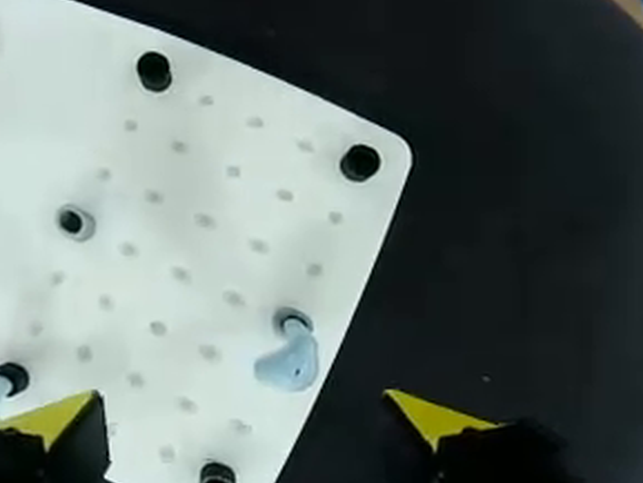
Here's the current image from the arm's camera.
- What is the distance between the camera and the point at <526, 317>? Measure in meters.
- 0.187 m
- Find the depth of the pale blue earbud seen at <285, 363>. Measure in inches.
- 4.9 in
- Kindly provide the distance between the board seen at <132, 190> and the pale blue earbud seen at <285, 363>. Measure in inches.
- 3.1 in
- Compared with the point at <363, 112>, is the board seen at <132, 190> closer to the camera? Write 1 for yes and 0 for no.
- 1
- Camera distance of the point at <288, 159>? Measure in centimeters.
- 16.5 cm
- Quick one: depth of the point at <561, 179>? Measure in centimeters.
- 19.9 cm
